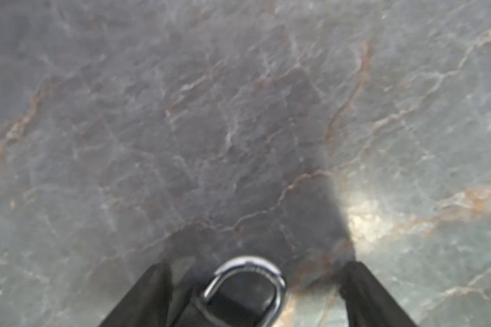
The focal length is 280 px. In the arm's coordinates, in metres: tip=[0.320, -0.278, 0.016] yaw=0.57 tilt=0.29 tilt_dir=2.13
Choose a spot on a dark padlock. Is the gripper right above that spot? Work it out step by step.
Dark padlock: at (237, 321)
Where the gripper would land: (250, 277)
Error right in the image ≈ -0.004 m
Error up in the image ≈ -0.010 m
Image right, in the arm's axes = (cos(yaw), sin(yaw)) = (cos(0.57), sin(0.57)) = (0.842, 0.540)
Image up, in the arm's axes = (-sin(yaw), cos(yaw)) = (-0.540, 0.842)
Move = error right * image right + error up * image up = -0.004 * (0.842, 0.540) + (-0.010) * (-0.540, 0.842) = (0.002, -0.011) m
Goal = tip + move = (0.320, -0.278) + (0.002, -0.011) = (0.322, -0.289) m
Length of the move = sqrt(0.002^2 + (-0.011)^2) = 0.011 m
Lined up (within 0.02 m)? 0.011 < 0.02, so yes
